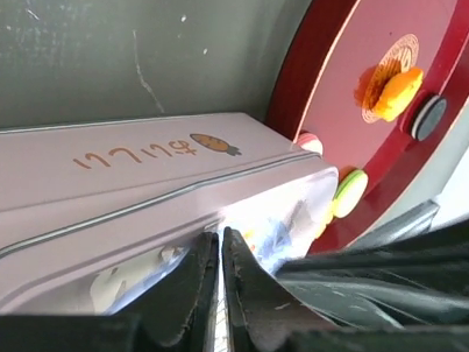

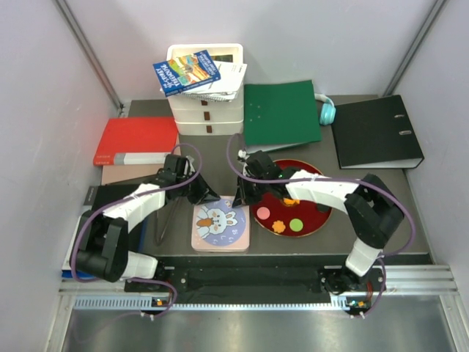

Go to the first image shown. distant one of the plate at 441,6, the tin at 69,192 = plate
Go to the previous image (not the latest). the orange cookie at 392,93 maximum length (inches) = 1.8
